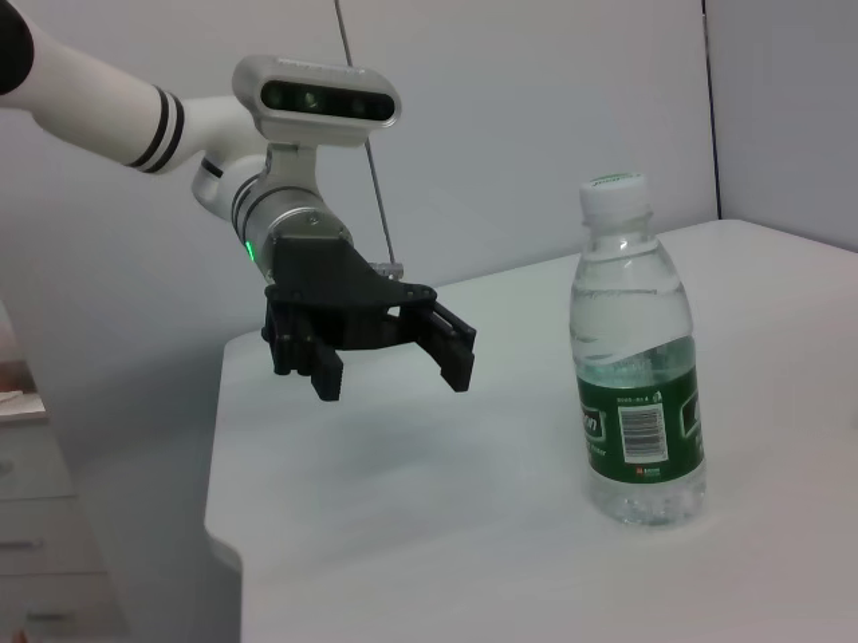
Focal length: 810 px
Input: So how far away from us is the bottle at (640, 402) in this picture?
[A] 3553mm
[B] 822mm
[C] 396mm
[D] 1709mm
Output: C
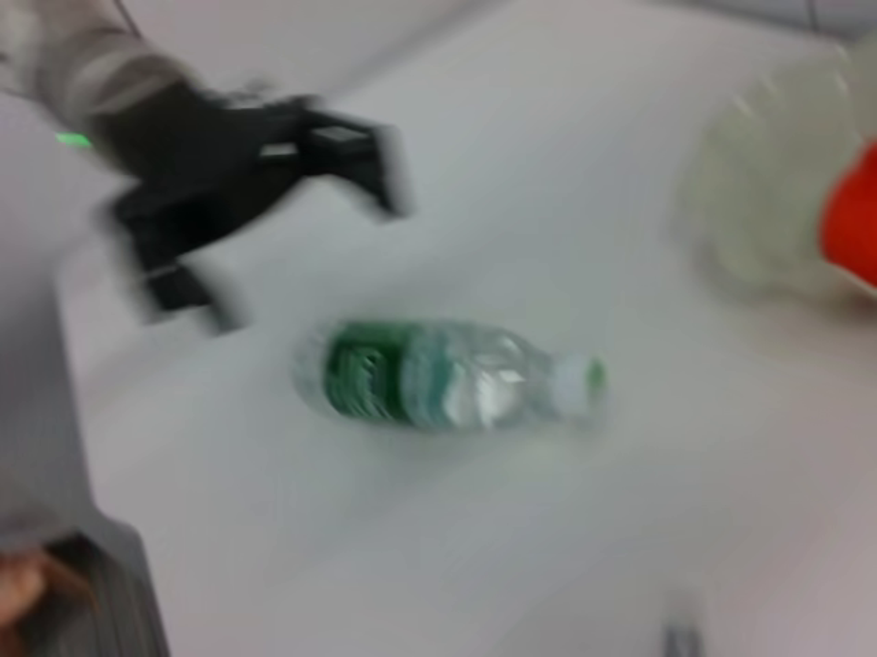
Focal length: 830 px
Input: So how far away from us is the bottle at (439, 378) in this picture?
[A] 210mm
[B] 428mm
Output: B
